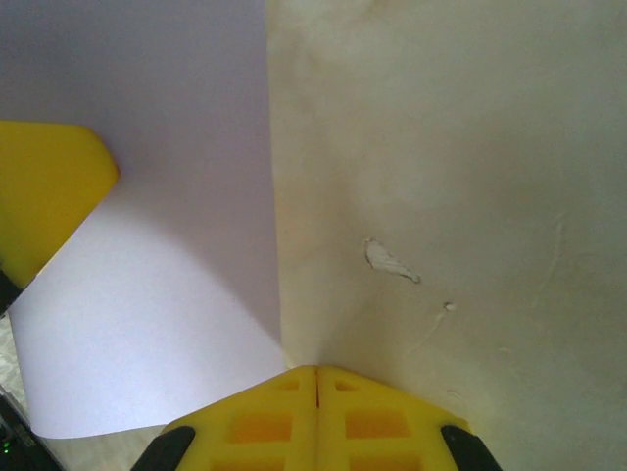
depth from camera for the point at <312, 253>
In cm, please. 8.6 centimeters
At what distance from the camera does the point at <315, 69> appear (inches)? 2.9 inches
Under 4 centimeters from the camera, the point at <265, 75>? no
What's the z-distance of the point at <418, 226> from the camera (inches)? 2.7 inches
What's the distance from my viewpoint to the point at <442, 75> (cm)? 6.1 centimeters
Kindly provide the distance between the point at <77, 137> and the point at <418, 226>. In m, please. 0.082 meters
